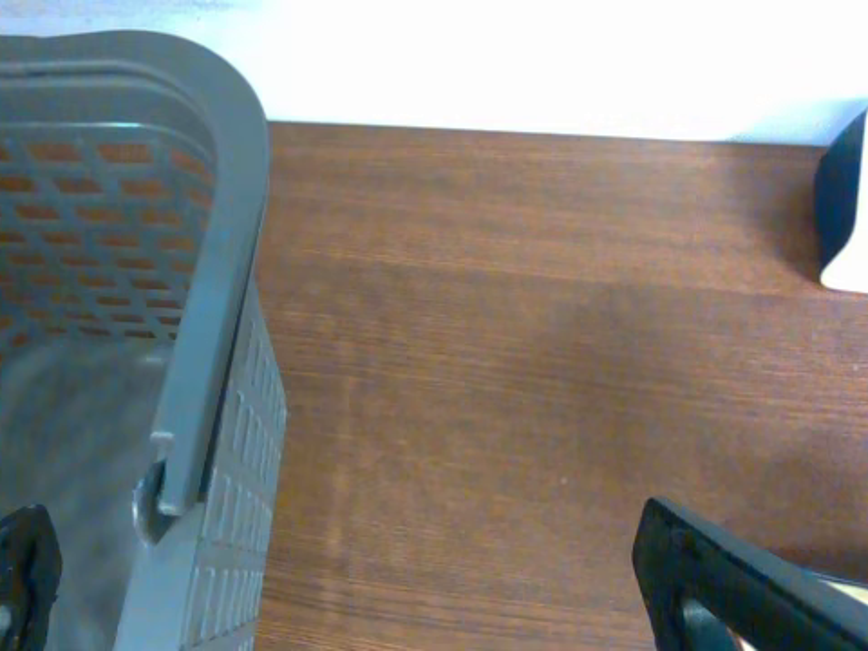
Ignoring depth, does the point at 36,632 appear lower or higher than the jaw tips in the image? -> The point at 36,632 is lower in the image.
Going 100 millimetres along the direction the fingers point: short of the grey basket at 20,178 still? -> yep
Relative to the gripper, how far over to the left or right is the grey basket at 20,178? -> Close to 18.7 centimetres left.
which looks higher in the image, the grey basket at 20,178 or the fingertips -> The grey basket at 20,178 is higher in the image.
